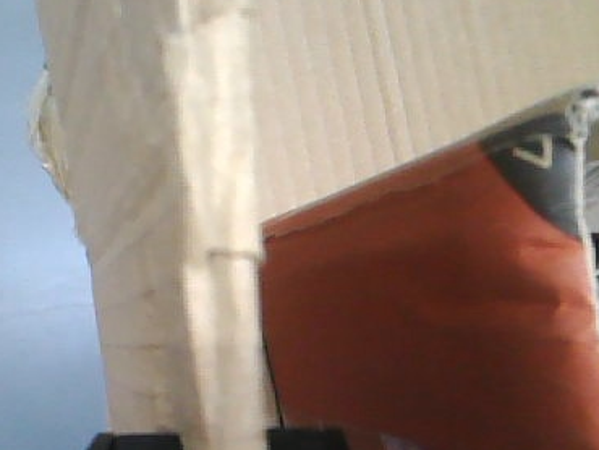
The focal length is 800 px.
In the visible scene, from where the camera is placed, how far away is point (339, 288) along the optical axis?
0.218 m

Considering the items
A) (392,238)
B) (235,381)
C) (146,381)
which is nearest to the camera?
(235,381)

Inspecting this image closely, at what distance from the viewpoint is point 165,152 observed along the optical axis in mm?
101

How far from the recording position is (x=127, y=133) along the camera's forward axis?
0.401 ft

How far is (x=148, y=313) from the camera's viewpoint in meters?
0.123

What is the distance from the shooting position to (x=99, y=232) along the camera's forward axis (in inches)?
6.60

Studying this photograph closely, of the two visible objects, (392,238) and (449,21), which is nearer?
(392,238)

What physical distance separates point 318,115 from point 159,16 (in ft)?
0.634

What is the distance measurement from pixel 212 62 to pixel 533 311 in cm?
8.2

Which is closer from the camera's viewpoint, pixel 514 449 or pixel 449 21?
pixel 514 449

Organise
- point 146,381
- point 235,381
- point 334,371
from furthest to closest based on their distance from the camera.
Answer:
point 334,371
point 146,381
point 235,381

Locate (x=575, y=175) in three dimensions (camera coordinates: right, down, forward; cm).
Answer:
(4.5, -0.8, 14.0)

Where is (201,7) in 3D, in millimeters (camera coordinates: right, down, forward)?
(-11, -25, 92)

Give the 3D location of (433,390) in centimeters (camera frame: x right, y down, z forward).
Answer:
(3.1, 3.9, 19.0)

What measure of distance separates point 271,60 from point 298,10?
2.1 centimetres

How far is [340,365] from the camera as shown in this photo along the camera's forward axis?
0.241 metres

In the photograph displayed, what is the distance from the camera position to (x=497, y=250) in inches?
5.95

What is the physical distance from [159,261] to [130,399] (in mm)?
54

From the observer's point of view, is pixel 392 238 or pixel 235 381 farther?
pixel 392 238

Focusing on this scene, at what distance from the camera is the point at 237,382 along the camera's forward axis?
0.308 ft

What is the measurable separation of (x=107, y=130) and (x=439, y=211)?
0.067 metres

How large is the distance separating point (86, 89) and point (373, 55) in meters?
0.167

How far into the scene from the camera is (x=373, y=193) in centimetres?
18.3
